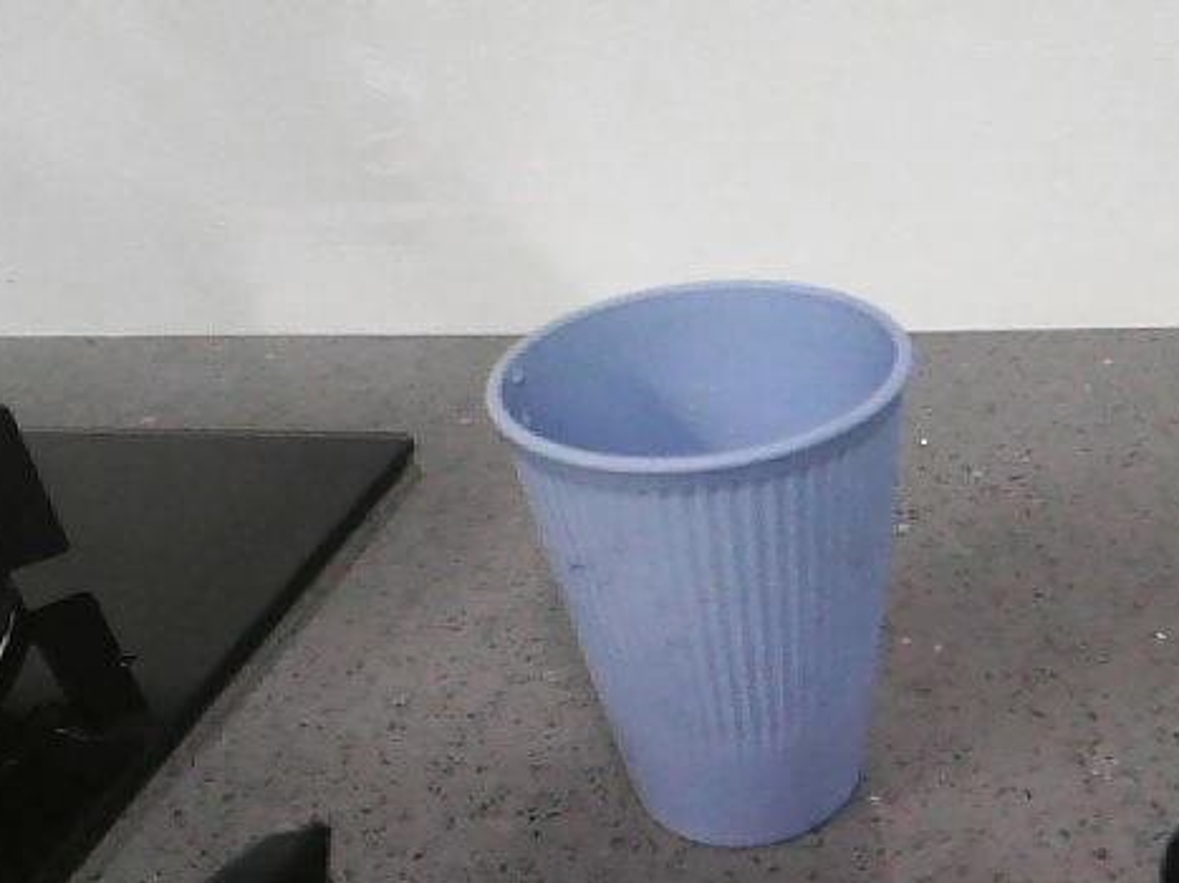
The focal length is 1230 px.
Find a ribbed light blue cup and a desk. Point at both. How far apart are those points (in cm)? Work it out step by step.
Ribbed light blue cup: at (713, 558), depth ≈ 21.5 cm
Desk: at (1155, 634), depth ≈ 32.8 cm
Offset across the image ≈ 11.4 cm
Depth offset = 32.8 − 21.5 = 11.3 cm
Distance = √(offset across the image² + depth offset²) = √(11.4² + 11.3²) = 16.1 cm
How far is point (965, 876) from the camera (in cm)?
26.4
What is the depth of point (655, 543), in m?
0.214
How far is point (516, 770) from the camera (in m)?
0.304
